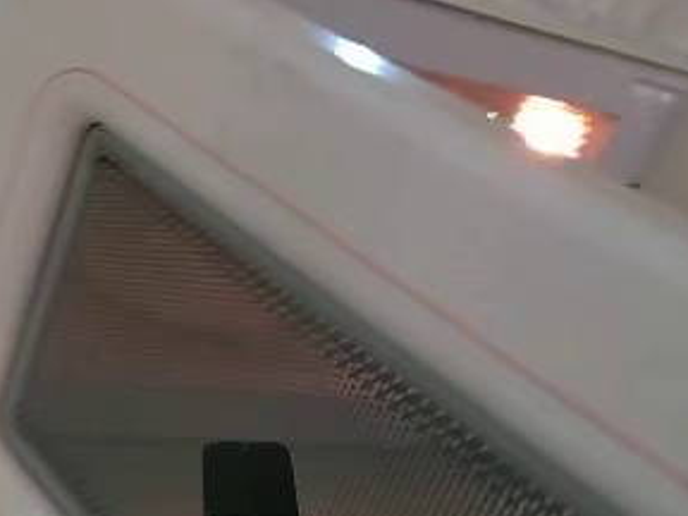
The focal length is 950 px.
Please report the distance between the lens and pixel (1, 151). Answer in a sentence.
Pixel (1, 151) sits 30.3 centimetres from the camera.
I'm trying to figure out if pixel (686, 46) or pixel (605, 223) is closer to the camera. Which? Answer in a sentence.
In this photo, of pixel (686, 46) and pixel (605, 223), the one closer to the camera is pixel (605, 223).
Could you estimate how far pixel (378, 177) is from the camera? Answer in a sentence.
Pixel (378, 177) has a depth from the camera of 22.0 centimetres.
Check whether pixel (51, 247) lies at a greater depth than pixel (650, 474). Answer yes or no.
Yes
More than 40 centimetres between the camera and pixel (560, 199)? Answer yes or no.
No
